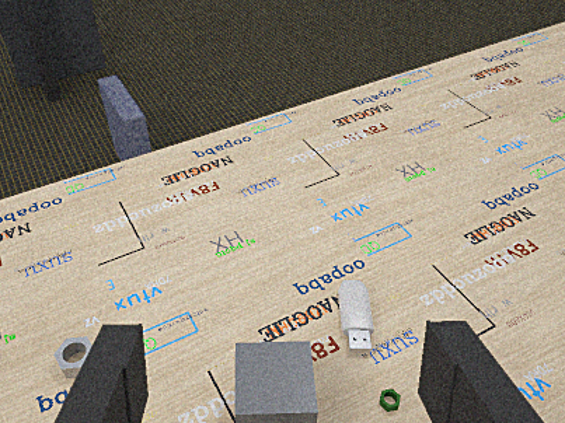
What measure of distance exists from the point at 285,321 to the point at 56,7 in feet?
6.94

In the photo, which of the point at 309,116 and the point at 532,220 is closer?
the point at 532,220

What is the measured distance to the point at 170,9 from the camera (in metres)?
2.73

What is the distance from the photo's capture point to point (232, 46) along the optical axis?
243.0 centimetres

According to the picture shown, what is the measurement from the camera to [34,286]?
1.058ft

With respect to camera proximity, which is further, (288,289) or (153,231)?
(153,231)

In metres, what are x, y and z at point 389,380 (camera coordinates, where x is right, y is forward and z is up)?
(0.057, 0.282, -0.090)

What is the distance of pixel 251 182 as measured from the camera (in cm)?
39.9

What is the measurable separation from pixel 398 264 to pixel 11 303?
24.3 centimetres

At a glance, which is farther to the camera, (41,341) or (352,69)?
(352,69)

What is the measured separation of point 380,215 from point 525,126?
174 mm

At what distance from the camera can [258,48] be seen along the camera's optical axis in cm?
242.1

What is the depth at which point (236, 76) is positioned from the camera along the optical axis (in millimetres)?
2236

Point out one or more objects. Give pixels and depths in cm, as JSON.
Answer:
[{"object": "cube", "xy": [275, 395], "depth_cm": 23.5}, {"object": "nut", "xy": [389, 405], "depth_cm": 26.6}, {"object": "USB stick", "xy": [356, 315], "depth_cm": 30.1}]

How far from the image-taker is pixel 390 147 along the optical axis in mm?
433

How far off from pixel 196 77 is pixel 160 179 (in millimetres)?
1922

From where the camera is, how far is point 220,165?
41.3cm

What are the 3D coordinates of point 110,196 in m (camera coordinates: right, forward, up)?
(-0.128, 0.385, 0.011)
